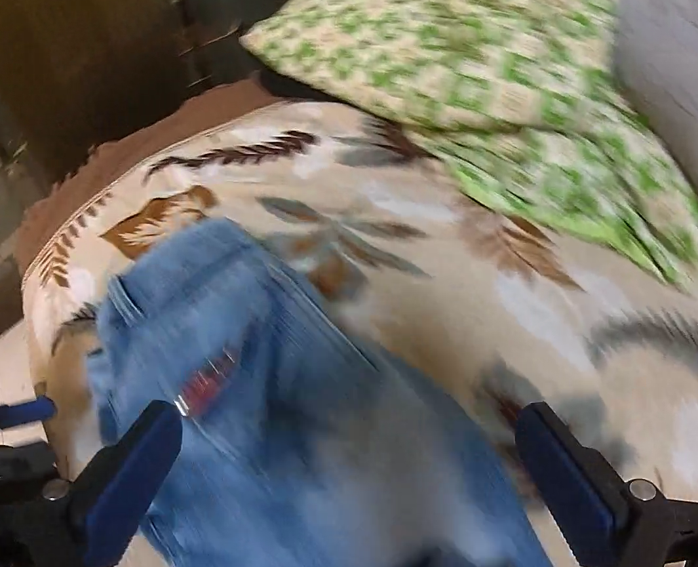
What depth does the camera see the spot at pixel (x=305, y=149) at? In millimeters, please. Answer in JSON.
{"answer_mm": 467}
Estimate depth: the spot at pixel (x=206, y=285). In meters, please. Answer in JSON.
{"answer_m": 0.272}
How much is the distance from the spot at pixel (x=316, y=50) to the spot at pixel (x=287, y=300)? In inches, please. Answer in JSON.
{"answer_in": 14.8}
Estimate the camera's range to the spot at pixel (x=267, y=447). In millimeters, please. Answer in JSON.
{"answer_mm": 228}
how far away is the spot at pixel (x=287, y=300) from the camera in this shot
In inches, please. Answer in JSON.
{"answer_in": 10.4}
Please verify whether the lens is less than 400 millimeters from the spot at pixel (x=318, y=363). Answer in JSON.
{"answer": true}
